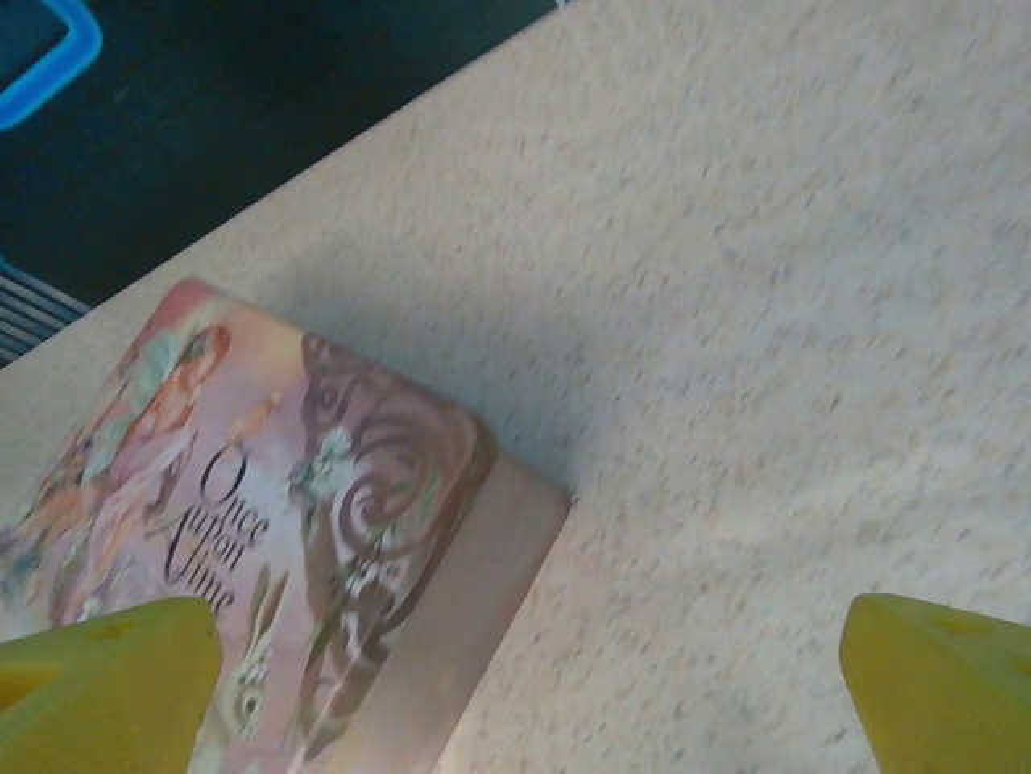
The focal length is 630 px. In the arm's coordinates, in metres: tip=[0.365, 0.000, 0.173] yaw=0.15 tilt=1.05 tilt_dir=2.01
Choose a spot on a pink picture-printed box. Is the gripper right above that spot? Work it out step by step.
Pink picture-printed box: at (252, 468)
Spot straight below the gripper: (734, 698)
Offset right in the picture ~ -0.160 m
Offset up in the picture ~ 0.084 m
Picture right, in the arm's axes = (cos(yaw), sin(yaw)) = (cos(0.15), sin(0.15)) = (0.989, 0.149)
Picture up, in the arm's axes = (-sin(yaw), cos(yaw)) = (-0.149, 0.989)
Move = offset right * picture right + offset up * picture up = -0.160 * (0.989, 0.149) + 0.084 * (-0.149, 0.989) = (-0.171, 0.059) m
New position = tip + move = (0.365, 0.000) + (-0.171, 0.059) = (0.194, 0.059) m
Length of the move = sqrt((-0.171)**2 + 0.059**2) = 0.181 m
Lined up (within 0.02 m)? 0.181 >= 0.02, so no
